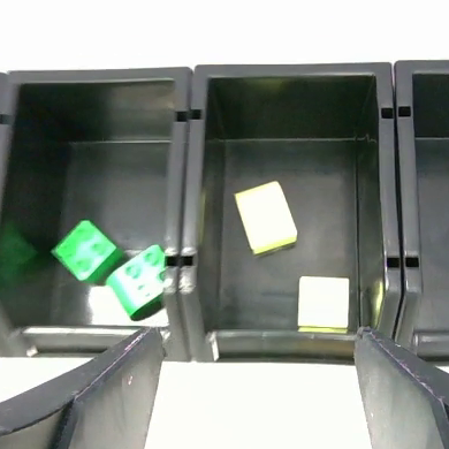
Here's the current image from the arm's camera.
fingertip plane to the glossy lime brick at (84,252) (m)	0.13
